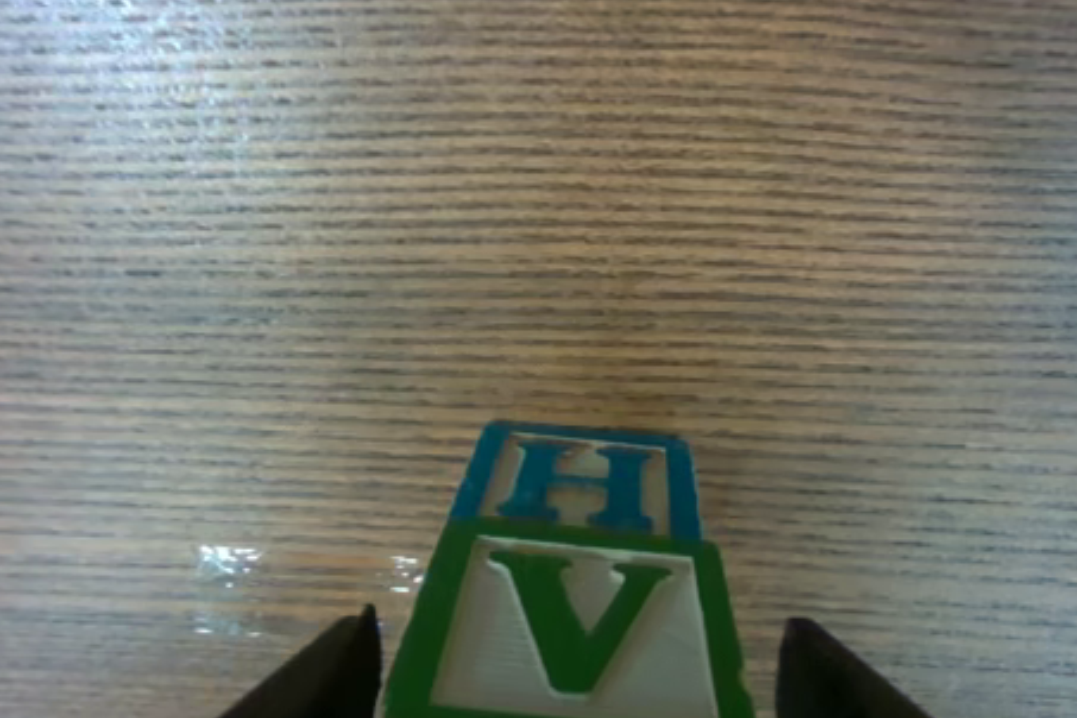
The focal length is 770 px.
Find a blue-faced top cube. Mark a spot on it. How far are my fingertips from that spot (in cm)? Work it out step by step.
Where the fingertips would meet: at (576, 654), depth ≈ 9.5 cm
Blue-faced top cube: at (567, 476), depth ≈ 9.2 cm
Ahead = object depth - fingertip depth = 9.2 - 9.5 = -0.3 cm
Right of the fingertips ≈ -0.1 cm
Down from the fingertips ≈ -2.2 cm
Total distance = sqrt(ahead^2 + right^2 + down^2) = sqrt((-0.3)^2 + (-0.1)^2 + (-2.2)^2) = 2.2 cm
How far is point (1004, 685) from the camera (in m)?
0.129
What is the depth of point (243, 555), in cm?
12.5
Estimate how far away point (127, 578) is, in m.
0.127
